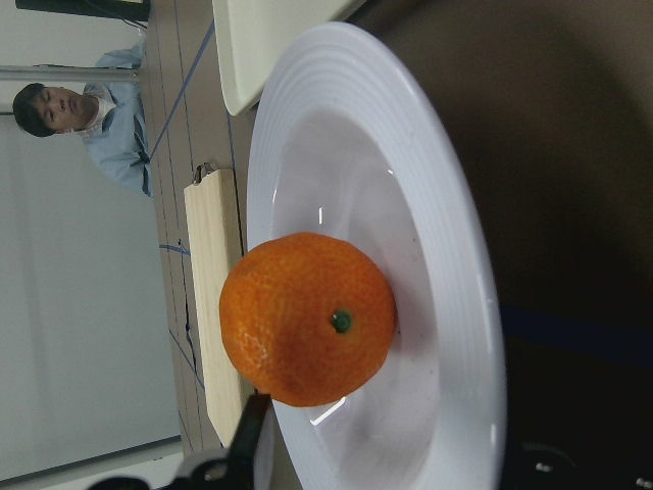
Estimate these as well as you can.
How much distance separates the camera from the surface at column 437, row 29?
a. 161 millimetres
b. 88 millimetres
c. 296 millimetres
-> a
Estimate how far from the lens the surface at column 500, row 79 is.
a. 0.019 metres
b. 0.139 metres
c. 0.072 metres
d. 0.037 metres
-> b
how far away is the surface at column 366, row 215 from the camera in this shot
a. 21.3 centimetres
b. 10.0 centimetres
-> a
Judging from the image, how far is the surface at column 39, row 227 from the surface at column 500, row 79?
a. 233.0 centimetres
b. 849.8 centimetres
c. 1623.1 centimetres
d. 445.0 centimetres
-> a
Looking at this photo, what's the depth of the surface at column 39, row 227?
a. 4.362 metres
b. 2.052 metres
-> b
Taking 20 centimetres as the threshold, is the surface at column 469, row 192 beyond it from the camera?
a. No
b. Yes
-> a
